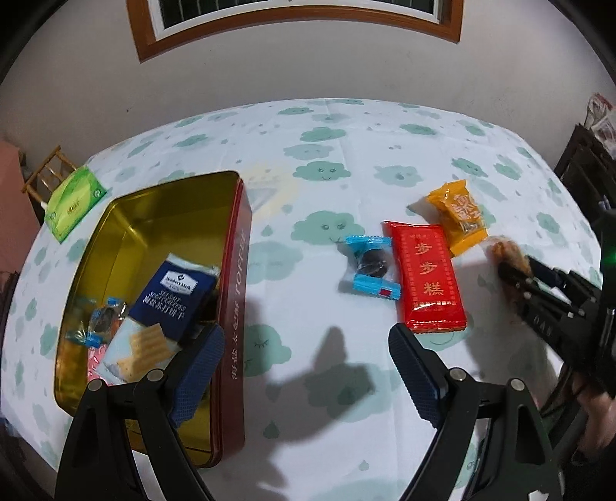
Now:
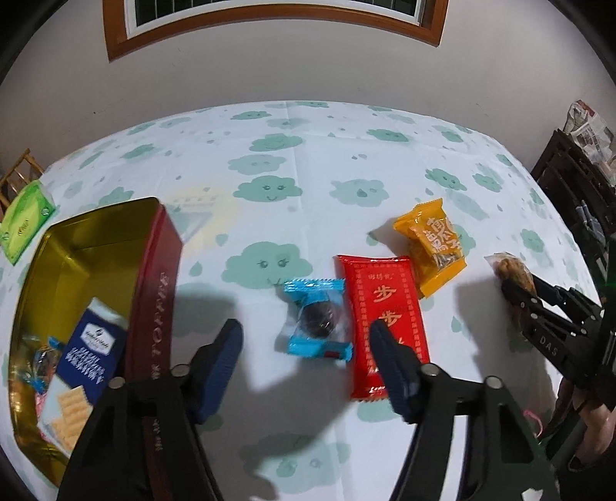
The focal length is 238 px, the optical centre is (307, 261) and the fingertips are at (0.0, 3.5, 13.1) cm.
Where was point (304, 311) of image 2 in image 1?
[364, 256]
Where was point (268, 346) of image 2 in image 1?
[333, 288]
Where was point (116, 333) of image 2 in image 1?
[199, 277]
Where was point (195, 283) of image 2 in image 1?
[266, 241]
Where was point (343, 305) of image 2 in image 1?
[392, 256]
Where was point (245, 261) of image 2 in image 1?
[310, 225]
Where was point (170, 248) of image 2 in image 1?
[246, 213]
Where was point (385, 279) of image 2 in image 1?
[423, 239]
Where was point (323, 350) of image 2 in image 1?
[379, 287]
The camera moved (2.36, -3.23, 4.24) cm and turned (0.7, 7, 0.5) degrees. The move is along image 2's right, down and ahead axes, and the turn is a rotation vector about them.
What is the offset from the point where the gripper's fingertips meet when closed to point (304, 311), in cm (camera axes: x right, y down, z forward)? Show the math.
In image 1: (364, 256)
Lens distortion: small
Without the rotation = (364, 256) rotated by (-0.7, -7, -0.5) degrees = (334, 259)
Disparity in y = 259 - 311 = -52 px
Pixels from centre = 259 - 261 = -2 px
Depth = (focal length * move down - pixels from centre * move ahead) / disparity = (238 * (-3.23) - (-2) * 4.24) / (-52) = (-768.74 - (-8.48)) / (-52) = -760.26 / (-52) = 14.6 cm
Right of the camera = (x - centre x) * depth / focal length = (304 - 307) * 14.6 / 238 = -0.2 cm
Down from the camera = (y - centre y) * depth / focal length = (311 - 261) * 14.6 / 238 = 3.1 cm
Offset = (right, down, depth) - fingertips = (-0.2, 3.1, 14.6) - (0.0, 3.5, 13.1) = (-0.2, -0.4, 1.5) cm
Between the fingers? no
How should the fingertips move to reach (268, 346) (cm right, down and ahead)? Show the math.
In image 1: (333, 288)
Lens distortion: too large to triangulate
Estimated depth ≈ 15.1 cm
Right of the camera ≈ -2.6 cm
Down from the camera ≈ 5.7 cm
Offset = (right, down, depth) - fingertips = (-2.6, 5.7, 15.1) - (0.0, 3.5, 13.1) = (-2.6, 2.2, 2.0) cm
Between the fingers? no
